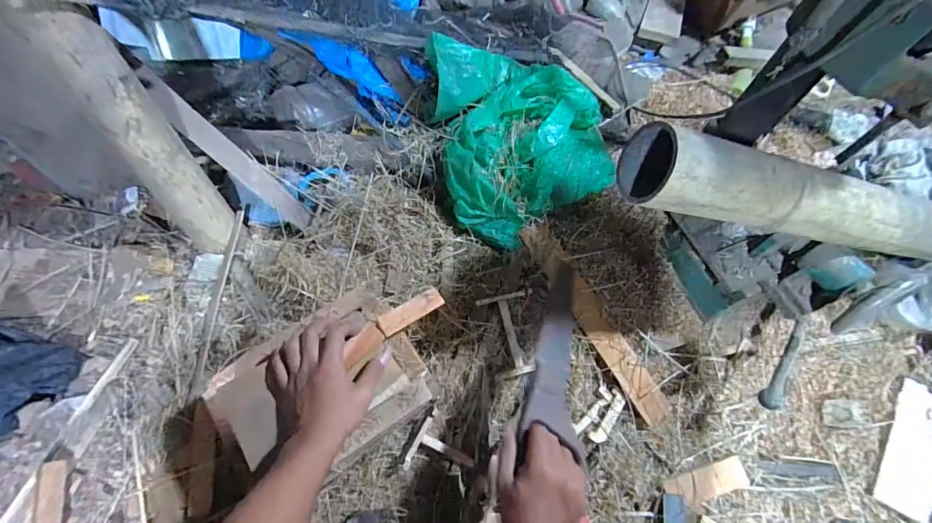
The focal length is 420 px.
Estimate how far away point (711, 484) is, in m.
0.676
